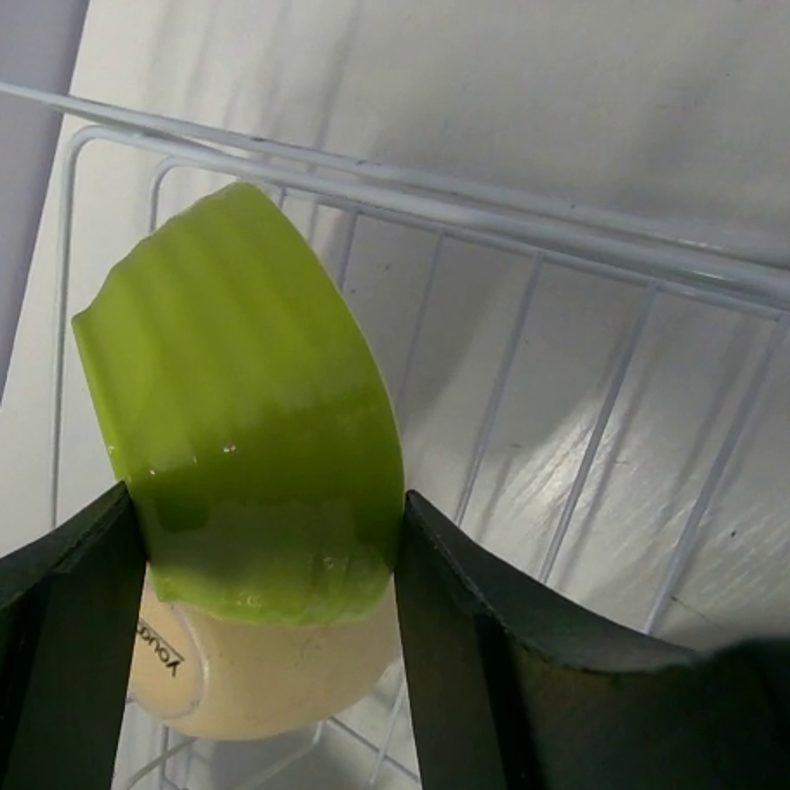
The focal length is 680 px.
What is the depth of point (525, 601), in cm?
8.6
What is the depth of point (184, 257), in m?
0.138
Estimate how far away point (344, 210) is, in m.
0.234
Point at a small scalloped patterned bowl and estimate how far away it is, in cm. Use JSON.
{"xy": [238, 389], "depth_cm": 12.3}
